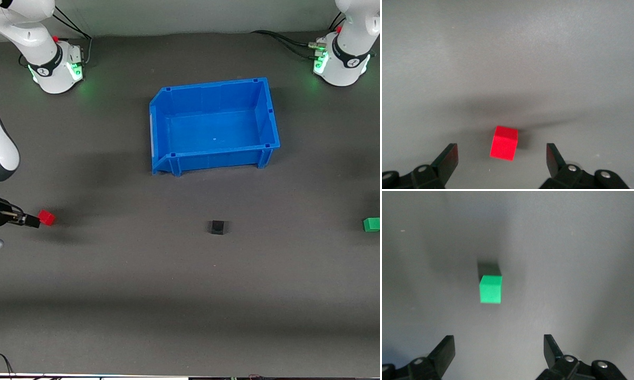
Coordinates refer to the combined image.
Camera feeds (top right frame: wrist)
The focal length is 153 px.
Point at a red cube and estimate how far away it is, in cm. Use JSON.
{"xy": [504, 142], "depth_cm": 21.5}
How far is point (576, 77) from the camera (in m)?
0.23
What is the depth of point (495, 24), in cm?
21.5
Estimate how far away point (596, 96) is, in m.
0.23
